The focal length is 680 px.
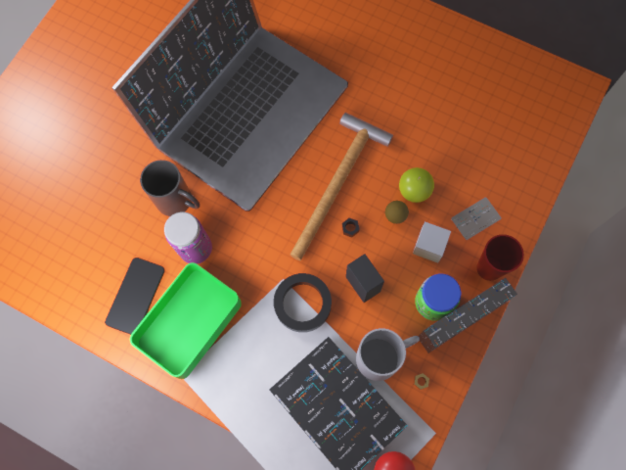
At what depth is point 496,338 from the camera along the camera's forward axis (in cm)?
207.1

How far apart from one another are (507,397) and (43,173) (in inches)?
56.33

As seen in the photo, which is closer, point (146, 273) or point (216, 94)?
point (146, 273)

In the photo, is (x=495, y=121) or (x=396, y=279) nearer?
(x=396, y=279)

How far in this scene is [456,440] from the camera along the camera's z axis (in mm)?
1988

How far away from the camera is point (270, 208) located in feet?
4.482

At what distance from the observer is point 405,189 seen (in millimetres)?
1319

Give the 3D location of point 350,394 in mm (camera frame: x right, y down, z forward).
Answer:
(68, 288, 1228)

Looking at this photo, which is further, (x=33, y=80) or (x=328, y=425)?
(x=33, y=80)

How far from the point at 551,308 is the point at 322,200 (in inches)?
42.48

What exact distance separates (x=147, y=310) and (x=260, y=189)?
0.325m

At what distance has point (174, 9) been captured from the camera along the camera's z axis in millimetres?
1503

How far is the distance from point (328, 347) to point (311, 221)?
9.74 inches

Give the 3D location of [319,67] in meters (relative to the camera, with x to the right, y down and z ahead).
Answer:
(0.014, -0.357, 1.441)

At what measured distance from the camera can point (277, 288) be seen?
1291 millimetres

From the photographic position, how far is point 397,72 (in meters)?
1.447

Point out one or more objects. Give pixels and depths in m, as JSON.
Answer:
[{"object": "mug", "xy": [381, 353], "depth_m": 1.272}, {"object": "cube", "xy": [431, 242], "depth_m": 1.284}, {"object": "bin", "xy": [186, 321], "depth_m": 1.298}]

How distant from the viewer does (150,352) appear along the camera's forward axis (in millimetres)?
1282
